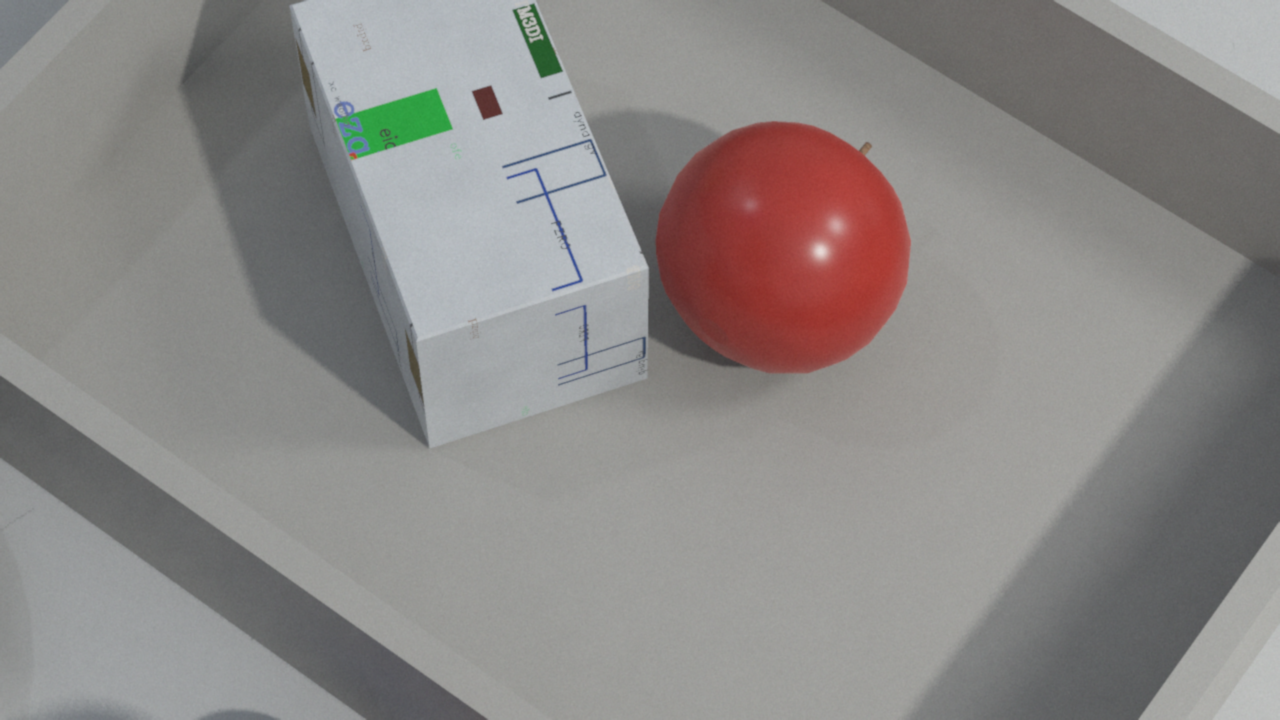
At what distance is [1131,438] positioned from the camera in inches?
38.90

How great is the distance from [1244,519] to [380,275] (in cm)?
27.4

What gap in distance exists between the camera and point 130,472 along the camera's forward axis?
2.975 ft

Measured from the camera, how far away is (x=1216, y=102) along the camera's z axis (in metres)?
0.964

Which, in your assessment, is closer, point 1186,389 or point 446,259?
point 446,259

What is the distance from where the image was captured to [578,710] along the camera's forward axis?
3.101 ft

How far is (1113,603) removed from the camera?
962mm

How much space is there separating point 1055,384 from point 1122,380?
0.069 ft

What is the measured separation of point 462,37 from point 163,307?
5.19 inches

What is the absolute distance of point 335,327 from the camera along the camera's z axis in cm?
100.6

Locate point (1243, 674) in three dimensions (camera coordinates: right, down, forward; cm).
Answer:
(18.0, 9.4, 95.2)

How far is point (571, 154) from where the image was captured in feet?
3.125

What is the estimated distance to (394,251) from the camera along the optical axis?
36.87 inches

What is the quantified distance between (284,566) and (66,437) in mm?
83

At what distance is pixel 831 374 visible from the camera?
0.998 metres

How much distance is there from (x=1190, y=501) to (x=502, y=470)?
21.2cm

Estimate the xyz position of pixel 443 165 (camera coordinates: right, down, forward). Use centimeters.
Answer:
(-5.9, -5.8, 95.1)

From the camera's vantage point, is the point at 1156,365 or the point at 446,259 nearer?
the point at 446,259

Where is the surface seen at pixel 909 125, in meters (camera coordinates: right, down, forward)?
(0.088, -0.077, 1.041)

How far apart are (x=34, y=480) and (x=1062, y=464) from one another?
0.317 metres
